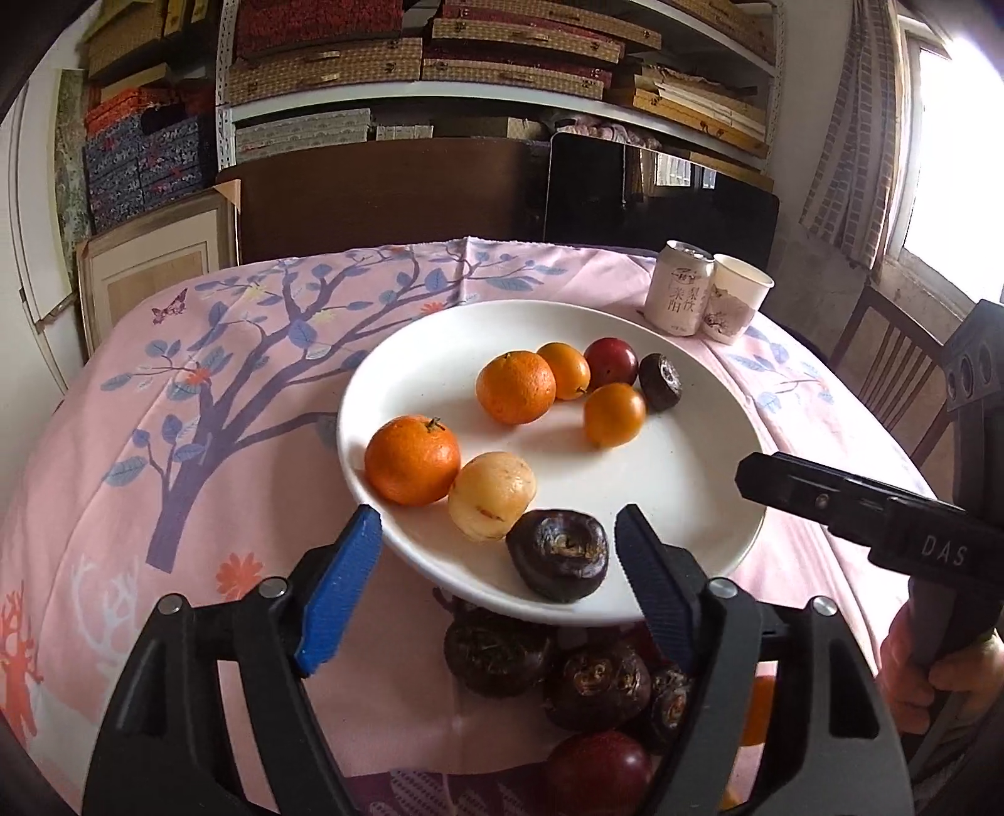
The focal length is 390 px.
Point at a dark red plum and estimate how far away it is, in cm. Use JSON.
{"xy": [610, 363], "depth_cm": 25.2}
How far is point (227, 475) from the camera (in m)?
0.19
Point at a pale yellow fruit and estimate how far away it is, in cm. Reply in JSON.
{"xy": [493, 496], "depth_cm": 15.2}
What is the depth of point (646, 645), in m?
0.14
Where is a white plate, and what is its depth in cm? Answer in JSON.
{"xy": [684, 477], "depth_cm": 21.6}
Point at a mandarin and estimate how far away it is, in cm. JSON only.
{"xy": [413, 460], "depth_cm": 16.2}
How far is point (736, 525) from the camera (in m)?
0.17
